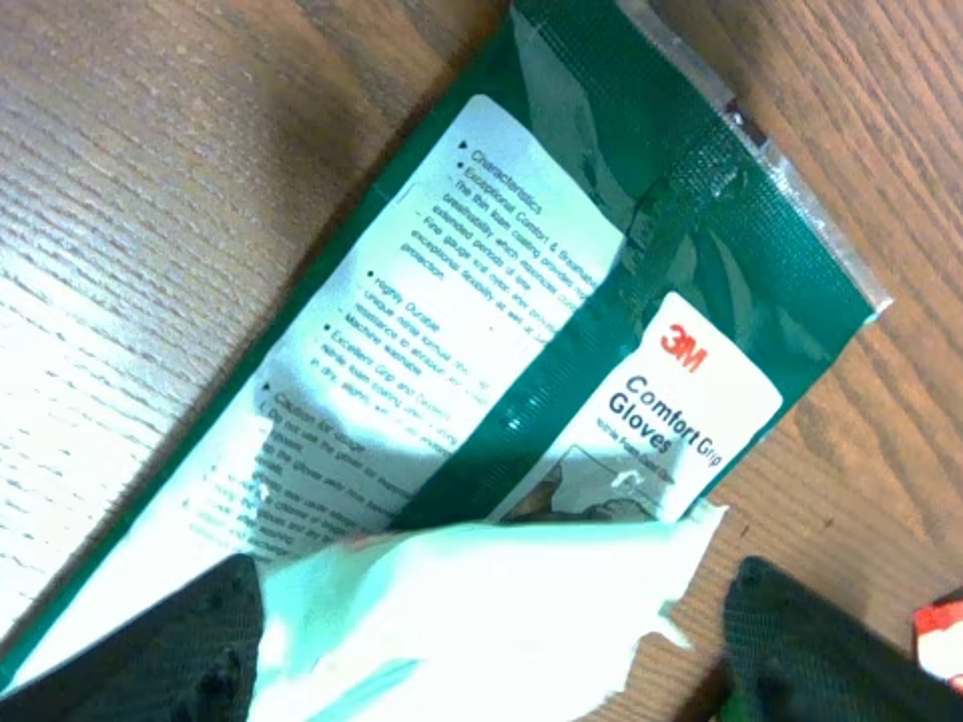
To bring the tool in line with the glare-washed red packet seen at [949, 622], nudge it right.
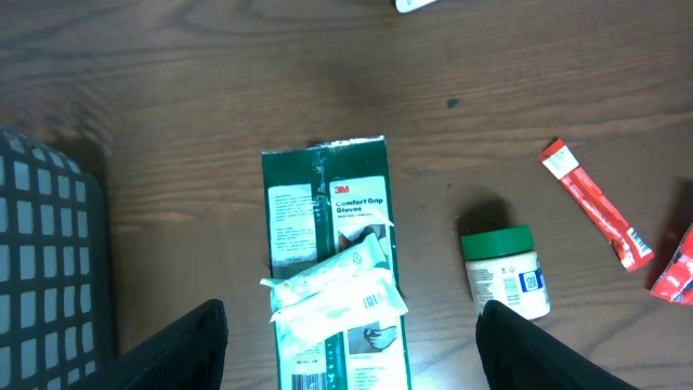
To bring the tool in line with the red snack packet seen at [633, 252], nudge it right.
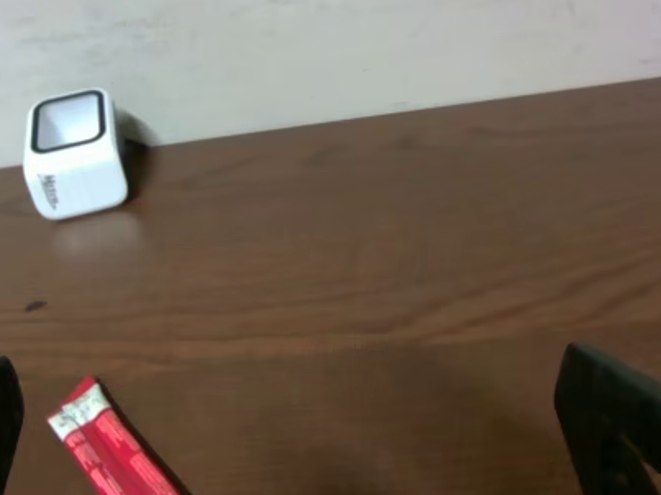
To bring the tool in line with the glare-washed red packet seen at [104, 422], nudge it left.
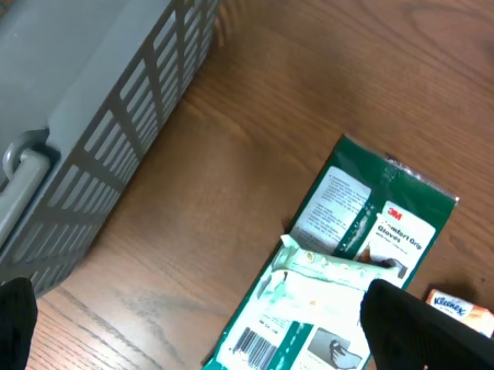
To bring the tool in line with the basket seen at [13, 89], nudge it left.
